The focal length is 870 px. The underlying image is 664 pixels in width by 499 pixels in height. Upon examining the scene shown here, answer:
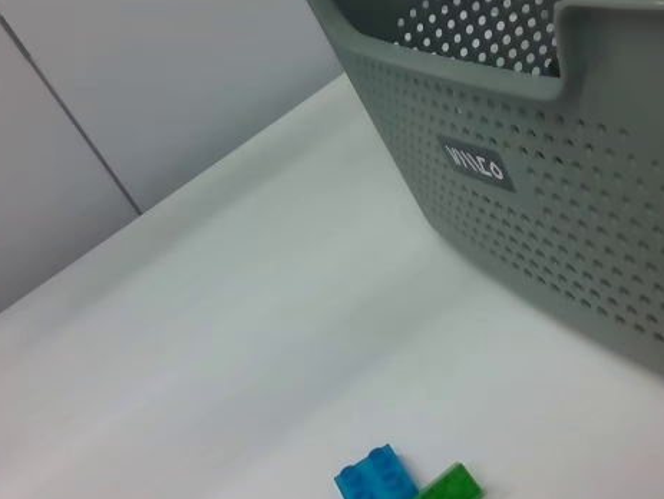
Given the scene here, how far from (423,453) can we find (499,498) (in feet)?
0.16

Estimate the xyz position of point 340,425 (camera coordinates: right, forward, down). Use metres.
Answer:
(0.004, 0.458, 0.093)

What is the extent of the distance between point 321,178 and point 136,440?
0.27 meters

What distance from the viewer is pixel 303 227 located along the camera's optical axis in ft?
2.15

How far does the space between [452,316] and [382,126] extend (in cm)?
11.5

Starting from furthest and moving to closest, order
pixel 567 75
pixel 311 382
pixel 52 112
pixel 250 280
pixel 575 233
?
pixel 52 112 → pixel 250 280 → pixel 311 382 → pixel 575 233 → pixel 567 75

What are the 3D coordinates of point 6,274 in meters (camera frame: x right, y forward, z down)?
(-0.325, 0.865, 0.025)

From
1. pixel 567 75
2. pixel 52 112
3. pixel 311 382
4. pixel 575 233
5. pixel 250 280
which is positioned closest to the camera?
pixel 567 75

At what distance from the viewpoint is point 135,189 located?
2.902 feet

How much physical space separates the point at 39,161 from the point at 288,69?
26.7 centimetres

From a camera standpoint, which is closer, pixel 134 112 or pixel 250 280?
pixel 250 280

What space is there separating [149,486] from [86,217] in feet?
1.44

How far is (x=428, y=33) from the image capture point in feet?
1.82

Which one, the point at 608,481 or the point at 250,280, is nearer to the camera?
the point at 608,481

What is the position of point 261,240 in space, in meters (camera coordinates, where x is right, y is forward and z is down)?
(-0.055, 0.675, -0.007)

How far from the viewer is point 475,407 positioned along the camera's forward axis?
0.42 m

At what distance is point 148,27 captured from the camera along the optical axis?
0.83m

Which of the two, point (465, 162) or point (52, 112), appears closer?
point (465, 162)

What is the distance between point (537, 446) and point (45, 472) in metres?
0.33

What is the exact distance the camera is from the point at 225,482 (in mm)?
467

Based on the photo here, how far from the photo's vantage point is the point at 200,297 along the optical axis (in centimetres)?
64.8

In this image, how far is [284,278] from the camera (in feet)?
1.99

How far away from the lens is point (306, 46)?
0.90 m
